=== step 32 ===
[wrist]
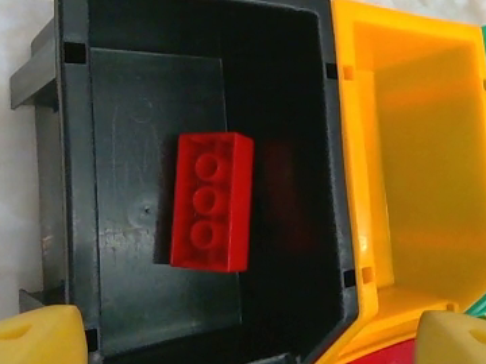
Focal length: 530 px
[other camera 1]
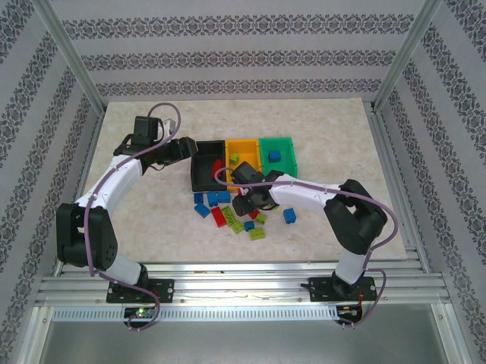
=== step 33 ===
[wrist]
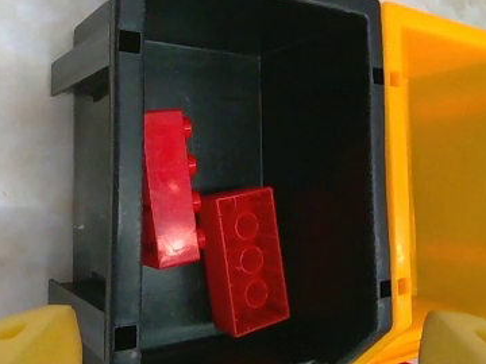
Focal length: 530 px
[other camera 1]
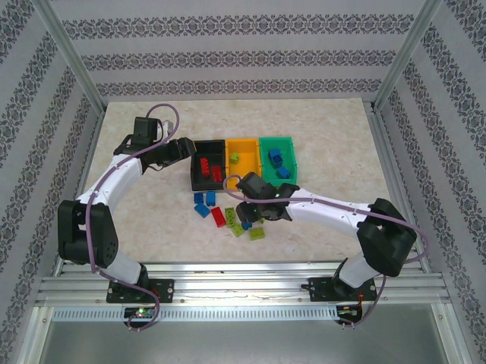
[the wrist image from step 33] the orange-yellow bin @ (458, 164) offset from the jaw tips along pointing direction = 8 in
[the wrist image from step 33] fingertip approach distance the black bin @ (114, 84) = 3 in
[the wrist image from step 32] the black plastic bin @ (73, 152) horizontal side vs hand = Left
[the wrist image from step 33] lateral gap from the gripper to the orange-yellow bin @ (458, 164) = Right: 5 in
